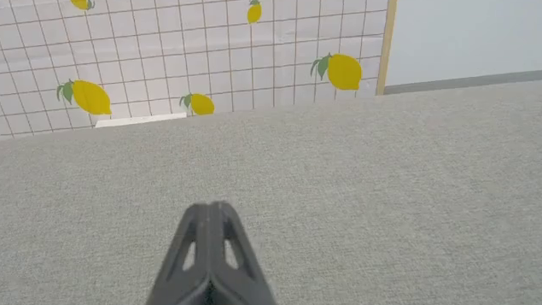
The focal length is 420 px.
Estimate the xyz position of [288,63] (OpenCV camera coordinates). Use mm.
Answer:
(35, -193, 946)

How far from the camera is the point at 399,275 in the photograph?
0.260 meters

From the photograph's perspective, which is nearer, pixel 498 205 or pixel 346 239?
pixel 346 239

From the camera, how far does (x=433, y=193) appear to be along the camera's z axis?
0.326 meters

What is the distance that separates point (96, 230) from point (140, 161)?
97mm

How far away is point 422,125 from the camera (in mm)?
423

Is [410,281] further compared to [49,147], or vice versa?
[49,147]

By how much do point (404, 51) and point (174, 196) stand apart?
0.989m

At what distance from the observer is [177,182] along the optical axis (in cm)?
34.0

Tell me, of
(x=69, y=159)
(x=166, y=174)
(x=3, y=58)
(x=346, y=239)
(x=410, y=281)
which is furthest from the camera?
(x=3, y=58)

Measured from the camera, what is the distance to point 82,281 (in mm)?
248

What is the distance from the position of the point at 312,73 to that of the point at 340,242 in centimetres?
72.8

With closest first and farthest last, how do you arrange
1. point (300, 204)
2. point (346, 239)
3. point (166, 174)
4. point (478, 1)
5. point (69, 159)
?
1. point (346, 239)
2. point (300, 204)
3. point (166, 174)
4. point (69, 159)
5. point (478, 1)

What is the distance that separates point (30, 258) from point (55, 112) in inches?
28.18

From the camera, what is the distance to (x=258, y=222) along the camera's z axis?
0.296 meters

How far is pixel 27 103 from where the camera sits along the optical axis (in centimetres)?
86.2

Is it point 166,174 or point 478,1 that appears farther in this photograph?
point 478,1

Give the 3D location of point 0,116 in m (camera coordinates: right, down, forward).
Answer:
(-0.613, -0.087, 0.861)

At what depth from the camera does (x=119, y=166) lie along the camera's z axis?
367 mm

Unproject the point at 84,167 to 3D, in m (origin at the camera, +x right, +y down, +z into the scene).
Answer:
(-0.173, 0.013, 0.365)

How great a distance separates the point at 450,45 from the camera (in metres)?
1.195

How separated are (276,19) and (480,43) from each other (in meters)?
0.616

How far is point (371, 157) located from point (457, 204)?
79 mm
